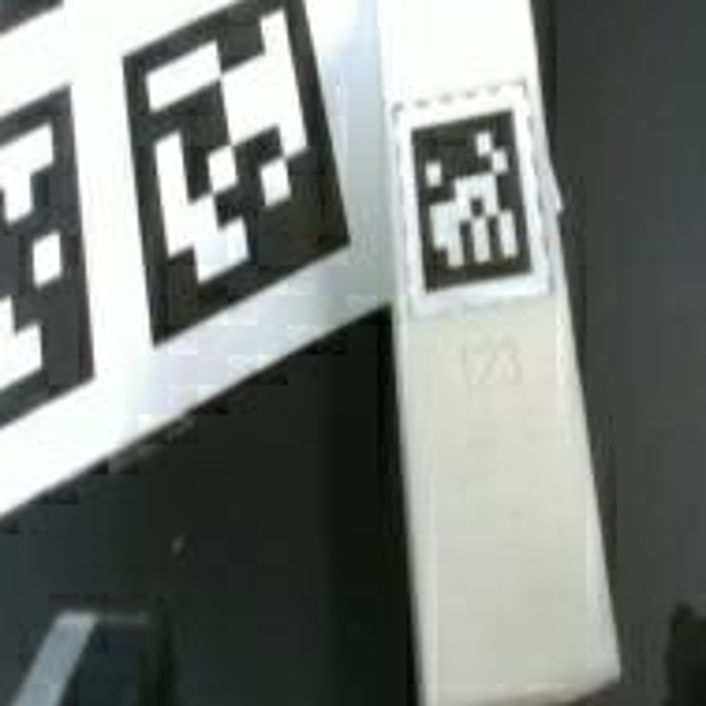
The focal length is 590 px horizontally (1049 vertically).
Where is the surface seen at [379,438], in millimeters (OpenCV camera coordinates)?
(6, 11, 131)

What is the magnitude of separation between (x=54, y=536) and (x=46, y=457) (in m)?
0.011

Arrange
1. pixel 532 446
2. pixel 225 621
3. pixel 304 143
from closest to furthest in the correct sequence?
pixel 532 446 → pixel 225 621 → pixel 304 143

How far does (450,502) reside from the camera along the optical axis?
98 mm

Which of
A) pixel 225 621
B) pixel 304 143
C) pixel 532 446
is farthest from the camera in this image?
pixel 304 143

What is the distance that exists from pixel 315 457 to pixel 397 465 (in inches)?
0.72

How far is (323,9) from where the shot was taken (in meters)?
0.156

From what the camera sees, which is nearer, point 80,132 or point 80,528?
point 80,528

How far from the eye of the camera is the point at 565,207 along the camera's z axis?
13.9cm

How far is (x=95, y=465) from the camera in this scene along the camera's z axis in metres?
0.135

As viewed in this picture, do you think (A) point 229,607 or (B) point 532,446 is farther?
(A) point 229,607

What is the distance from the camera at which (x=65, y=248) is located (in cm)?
14.7

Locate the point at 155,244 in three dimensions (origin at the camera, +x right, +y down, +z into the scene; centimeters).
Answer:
(-4.8, -1.5, 14.5)

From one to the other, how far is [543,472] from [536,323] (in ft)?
0.051

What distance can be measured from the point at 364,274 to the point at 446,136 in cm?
3.4

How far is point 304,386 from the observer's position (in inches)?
5.31

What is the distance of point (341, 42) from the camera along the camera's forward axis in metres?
0.153

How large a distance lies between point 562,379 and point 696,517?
0.150 feet

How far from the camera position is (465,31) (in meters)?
0.117

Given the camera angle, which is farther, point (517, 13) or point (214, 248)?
point (214, 248)

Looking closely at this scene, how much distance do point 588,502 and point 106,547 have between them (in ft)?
0.324

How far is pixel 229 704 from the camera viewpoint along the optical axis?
0.401 feet

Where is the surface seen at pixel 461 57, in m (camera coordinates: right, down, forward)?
(0.021, -0.033, 0.116)
